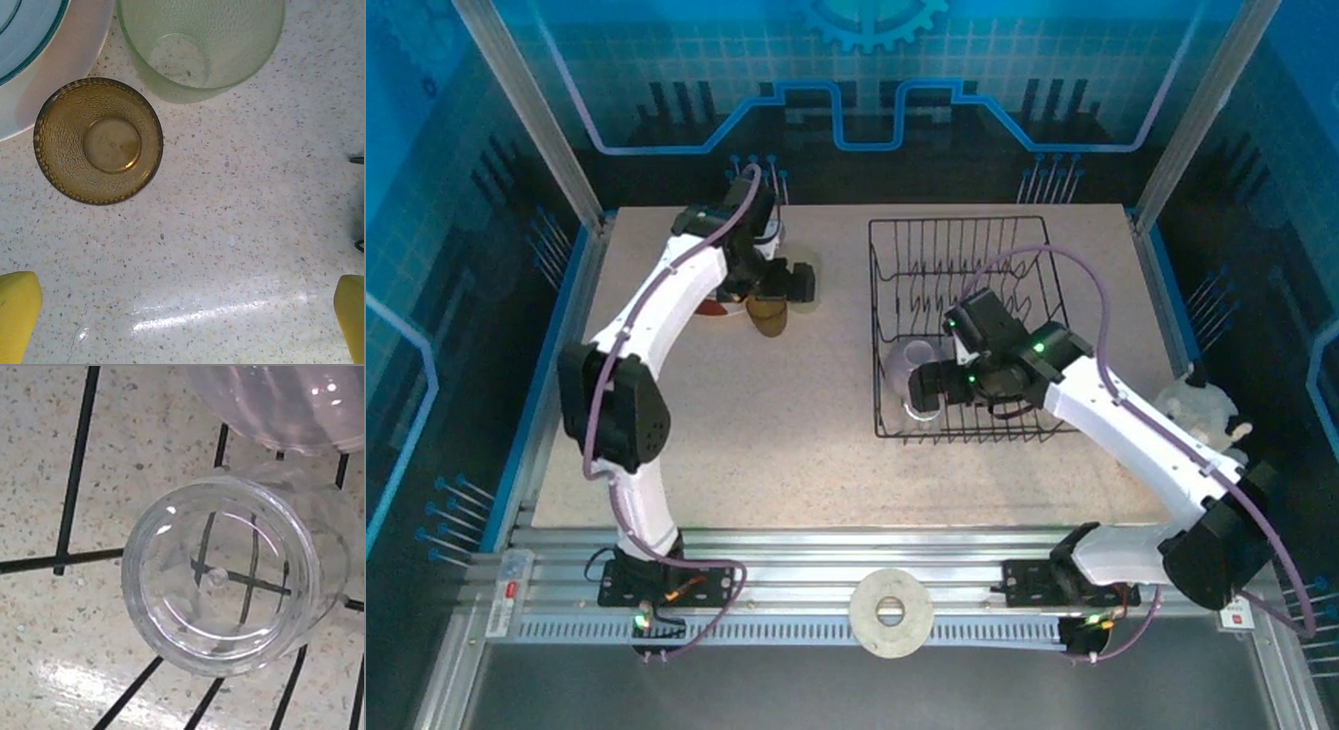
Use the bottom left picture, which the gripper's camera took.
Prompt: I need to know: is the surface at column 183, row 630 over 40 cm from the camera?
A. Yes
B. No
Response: B. No

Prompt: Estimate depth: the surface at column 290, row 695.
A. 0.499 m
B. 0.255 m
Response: B. 0.255 m

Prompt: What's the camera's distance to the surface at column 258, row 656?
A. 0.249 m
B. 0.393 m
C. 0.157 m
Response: C. 0.157 m

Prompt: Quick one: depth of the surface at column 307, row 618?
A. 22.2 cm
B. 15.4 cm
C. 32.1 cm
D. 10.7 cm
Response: B. 15.4 cm

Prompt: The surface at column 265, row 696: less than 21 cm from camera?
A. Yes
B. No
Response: B. No

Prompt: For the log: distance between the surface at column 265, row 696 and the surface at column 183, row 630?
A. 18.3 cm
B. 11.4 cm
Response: B. 11.4 cm

